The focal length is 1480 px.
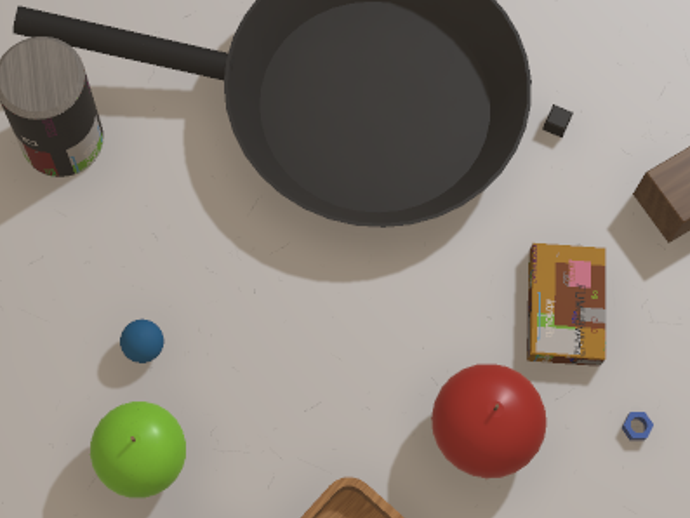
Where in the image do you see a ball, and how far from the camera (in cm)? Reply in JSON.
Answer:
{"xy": [141, 341], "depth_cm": 109.4}

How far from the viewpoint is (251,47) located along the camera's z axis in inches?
46.37

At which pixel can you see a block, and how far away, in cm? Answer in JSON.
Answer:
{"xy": [682, 192], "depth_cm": 112.9}

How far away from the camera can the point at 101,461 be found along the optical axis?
104.4cm

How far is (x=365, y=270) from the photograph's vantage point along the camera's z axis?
1152 mm

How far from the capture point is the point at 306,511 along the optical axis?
1069 millimetres

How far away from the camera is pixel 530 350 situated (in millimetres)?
1114

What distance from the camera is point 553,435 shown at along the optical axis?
1.12m

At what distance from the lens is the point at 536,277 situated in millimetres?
1132
